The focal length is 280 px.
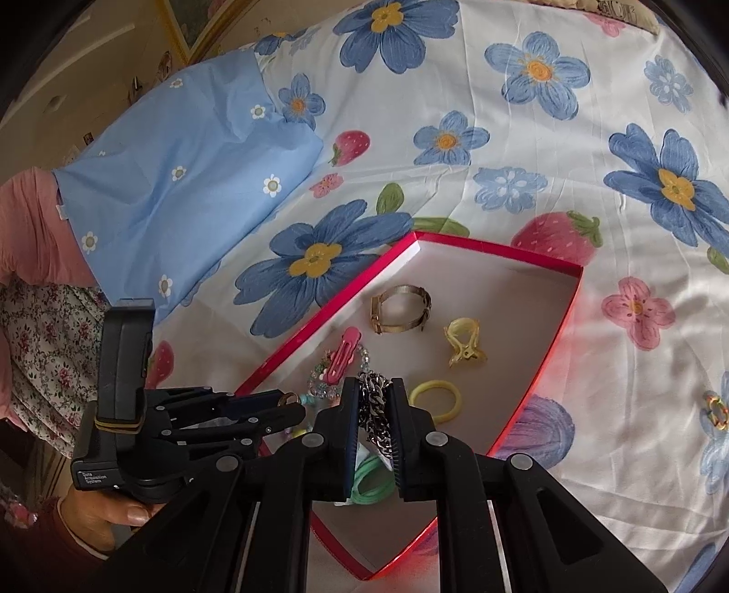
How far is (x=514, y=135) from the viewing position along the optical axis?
1.181 ft

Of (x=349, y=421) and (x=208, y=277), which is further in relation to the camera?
(x=208, y=277)

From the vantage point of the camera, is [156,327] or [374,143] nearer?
[156,327]

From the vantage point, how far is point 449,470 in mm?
60

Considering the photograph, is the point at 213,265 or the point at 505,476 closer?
the point at 505,476

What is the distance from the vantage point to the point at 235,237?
53.1 centimetres

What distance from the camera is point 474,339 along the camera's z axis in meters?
0.192

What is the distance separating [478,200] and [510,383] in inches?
11.44

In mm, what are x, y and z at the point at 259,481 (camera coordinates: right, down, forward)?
(-29, 45, 60)

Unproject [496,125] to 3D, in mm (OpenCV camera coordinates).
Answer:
(221, -322, 371)

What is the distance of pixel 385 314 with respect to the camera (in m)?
0.282

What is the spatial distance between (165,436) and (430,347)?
210 mm

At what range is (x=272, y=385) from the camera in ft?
0.873

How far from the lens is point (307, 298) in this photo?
0.347 metres

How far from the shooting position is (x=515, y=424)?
15.9 centimetres

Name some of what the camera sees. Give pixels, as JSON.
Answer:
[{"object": "silver chain", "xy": [375, 406]}]

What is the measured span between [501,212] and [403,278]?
0.177 metres

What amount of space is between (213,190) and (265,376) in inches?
18.41
